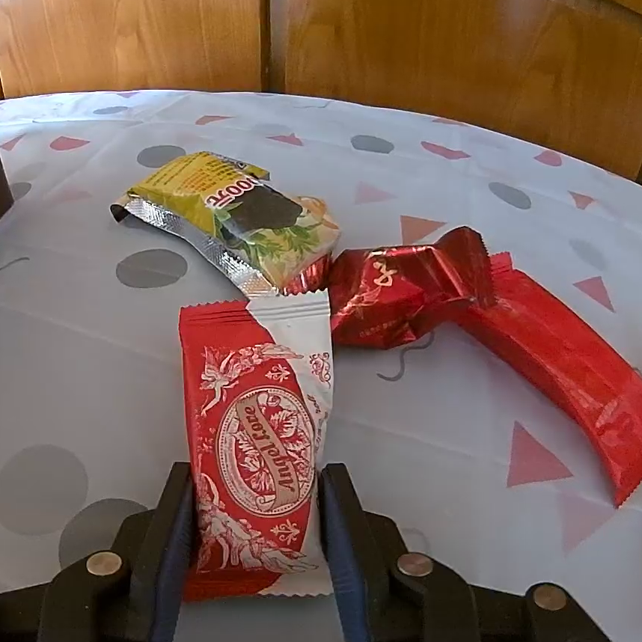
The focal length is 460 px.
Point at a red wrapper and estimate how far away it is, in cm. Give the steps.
Pixel: (390, 296)
Edges: (399, 246), (418, 338)
Apparent size = √((418 − 399)² + (338 − 246)²) = 94 px
Real size ≈ 3.2 cm
Distance from the camera = focal length × real size ÷ apparent size = 460 × 3.2 ÷ 94 = 15.7 cm
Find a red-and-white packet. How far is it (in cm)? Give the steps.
Pixel: (257, 361)
Edges: (189, 447), (322, 445)
Apparent size = √((322 − 189)² + (447 − 445)²) = 133 px
Real size ≈ 3.4 cm
Distance from the camera = focal length × real size ÷ apparent size = 460 × 3.4 ÷ 133 = 11.8 cm
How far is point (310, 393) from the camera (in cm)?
12.5
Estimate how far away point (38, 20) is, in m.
0.391
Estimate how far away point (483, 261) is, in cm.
14.3
